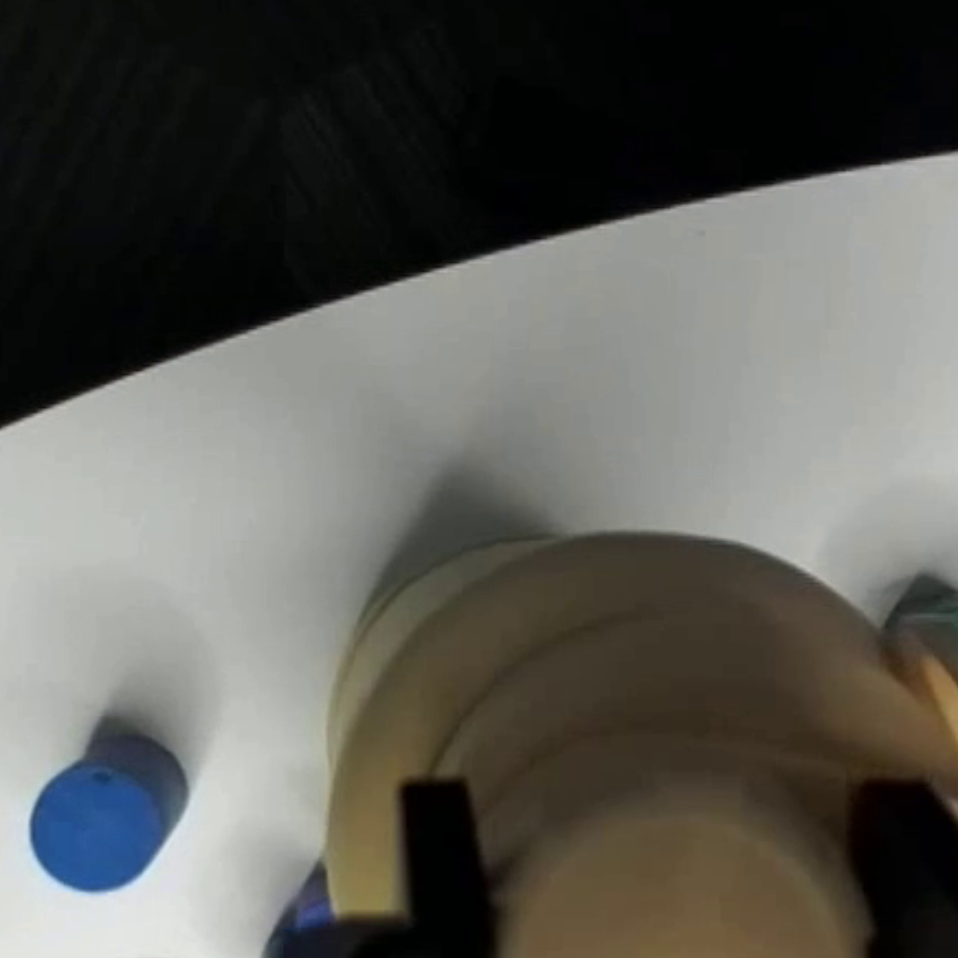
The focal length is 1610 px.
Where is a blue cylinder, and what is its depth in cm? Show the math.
Location: (106, 816)
Endpoints: (62, 772), (157, 854)
Size in the image = √((157 − 62)² + (854 − 772)²) = 125 px
Actual size ≈ 2.8 cm
Depth = focal length × actual size / size in the image = 1610 × 2.8 / 125 = 36.1 cm
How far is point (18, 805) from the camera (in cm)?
42.4
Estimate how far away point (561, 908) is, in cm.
15.5
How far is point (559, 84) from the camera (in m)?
1.169
